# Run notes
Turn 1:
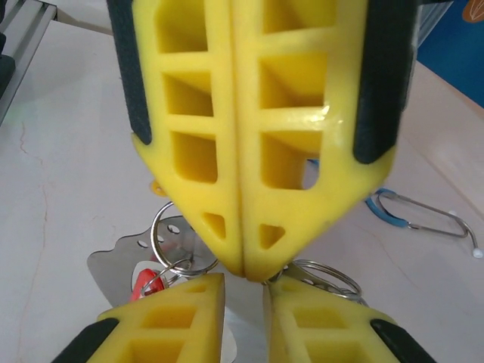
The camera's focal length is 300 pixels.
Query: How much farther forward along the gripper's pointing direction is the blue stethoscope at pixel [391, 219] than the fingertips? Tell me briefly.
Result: 268 mm from the fingertips.
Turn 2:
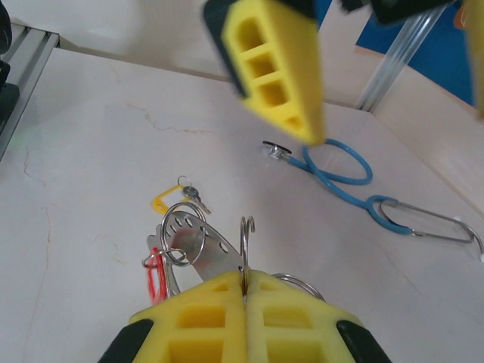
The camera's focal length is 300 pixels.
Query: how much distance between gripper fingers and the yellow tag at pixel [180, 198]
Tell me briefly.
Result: 235 mm from the fingertips.
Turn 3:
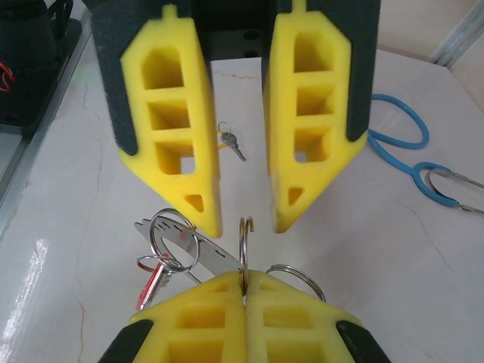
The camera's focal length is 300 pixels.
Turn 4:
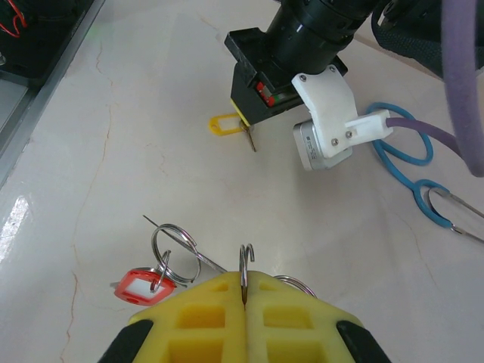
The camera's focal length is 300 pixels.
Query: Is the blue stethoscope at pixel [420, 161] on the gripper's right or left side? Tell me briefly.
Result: My answer: right.
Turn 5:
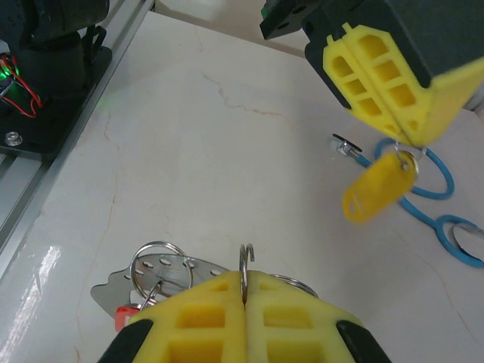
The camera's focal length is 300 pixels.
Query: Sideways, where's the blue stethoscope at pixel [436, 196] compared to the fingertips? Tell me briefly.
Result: 268 mm right.
